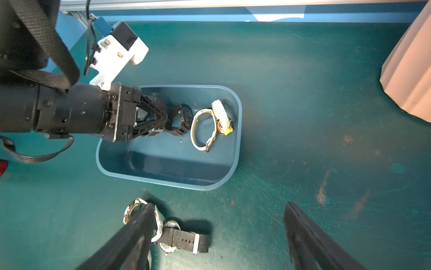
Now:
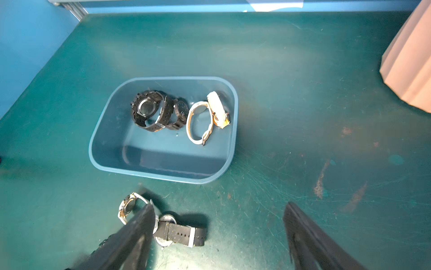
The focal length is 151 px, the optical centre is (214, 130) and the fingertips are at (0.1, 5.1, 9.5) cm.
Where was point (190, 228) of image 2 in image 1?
[194, 234]
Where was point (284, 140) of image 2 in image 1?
[287, 147]
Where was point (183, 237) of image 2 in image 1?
[187, 243]
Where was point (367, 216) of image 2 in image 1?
[370, 224]
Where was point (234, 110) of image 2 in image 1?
[238, 117]
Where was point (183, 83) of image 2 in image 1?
[187, 90]
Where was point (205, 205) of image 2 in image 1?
[209, 211]
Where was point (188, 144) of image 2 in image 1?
[192, 151]
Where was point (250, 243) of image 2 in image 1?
[253, 250]
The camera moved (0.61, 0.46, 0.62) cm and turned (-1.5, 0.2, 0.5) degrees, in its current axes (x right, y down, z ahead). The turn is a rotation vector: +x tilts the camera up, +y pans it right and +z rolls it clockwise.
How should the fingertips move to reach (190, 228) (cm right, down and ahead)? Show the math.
In image 1: (194, 234)
Lens distortion: small
With the camera's turn undone = (194, 234) rotated by (1.5, -0.2, -0.5) degrees = (195, 228)
Disparity in x = 195 - 190 = 5 px, too small to triangulate
Depth by eye ~ 21.8 cm
Right of the camera ~ -3.5 cm
Down from the camera ~ 13.1 cm
Offset = (right, down, depth) - fingertips = (-3.5, 13.1, 21.8) - (0.1, 5.1, 9.5) = (-3.6, 8.0, 12.3) cm
Between the fingers? no
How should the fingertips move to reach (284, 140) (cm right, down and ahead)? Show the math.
In image 1: (287, 147)
Lens distortion: small
With the camera's turn undone = (287, 147) rotated by (1.5, -0.2, -0.5) degrees = (286, 142)
Disparity in x = 286 - 284 = 2 px, too small to triangulate
Depth by eye ~ 27.0 cm
Right of the camera ~ 12.5 cm
Down from the camera ~ 1.6 cm
Offset = (right, down, depth) - fingertips = (12.5, 1.6, 27.0) - (0.1, 5.1, 9.5) = (12.4, -3.5, 17.5) cm
Between the fingers? no
